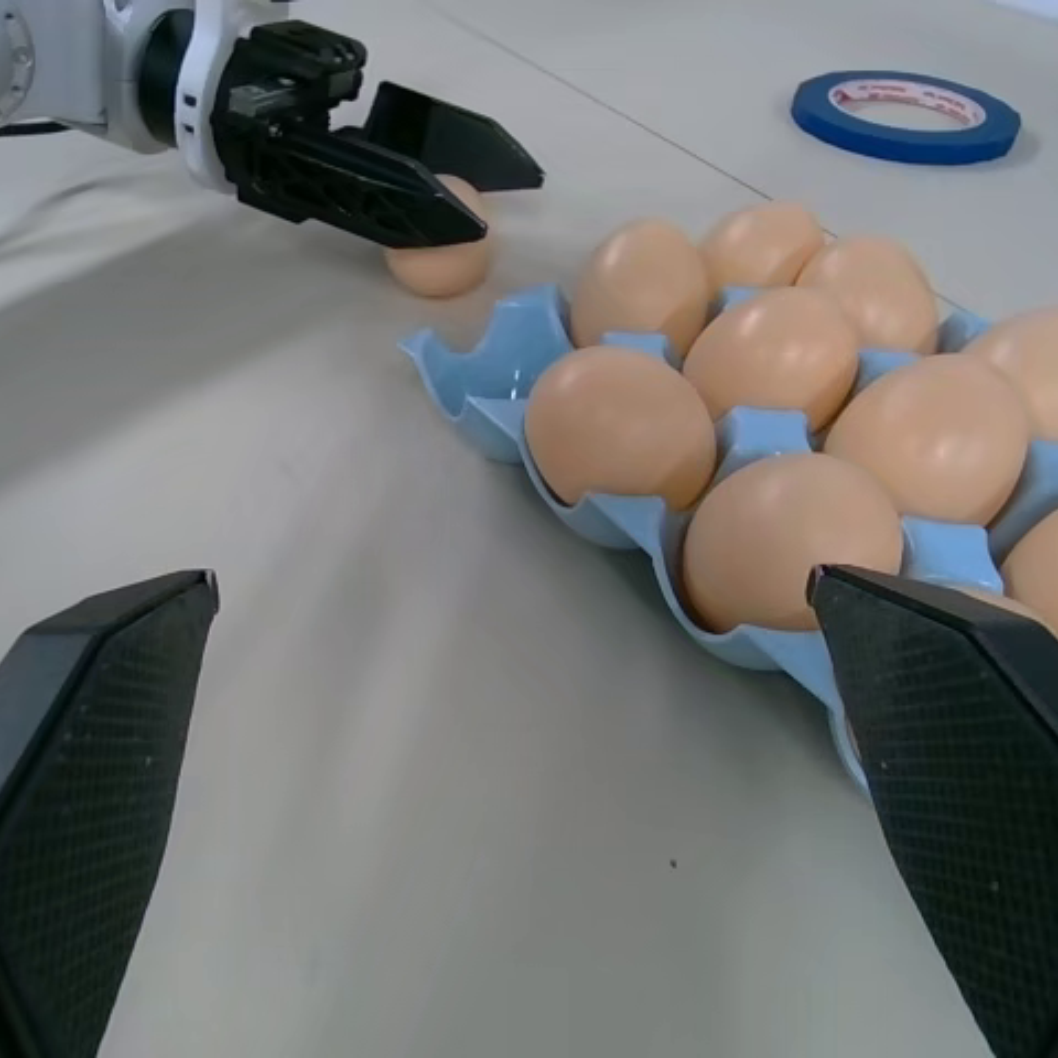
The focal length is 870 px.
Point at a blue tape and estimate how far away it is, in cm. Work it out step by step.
Position in the image: (992, 122)
Edges: (795, 99), (1016, 136)
Size in the image = √((1016 - 795)² + (136 - 99)²) = 224 px
Physical size ≈ 10.9 cm
Distance from the camera = focal length × physical size / size in the image = 870 × 10.9 / 224 = 42.3 cm
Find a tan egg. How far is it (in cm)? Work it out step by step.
Position in the image: (785, 516)
Edges: (683, 545), (901, 539)
Size in the image = √((901 - 683)² + (545 - 539)²) = 218 px
Physical size ≈ 4.3 cm
Distance from the camera = focal length × physical size / size in the image = 870 × 4.3 / 218 = 17.2 cm
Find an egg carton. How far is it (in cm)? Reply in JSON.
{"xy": [516, 347], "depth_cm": 26.2}
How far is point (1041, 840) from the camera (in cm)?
6.4
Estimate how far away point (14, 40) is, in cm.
27.6
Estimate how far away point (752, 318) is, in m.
0.228
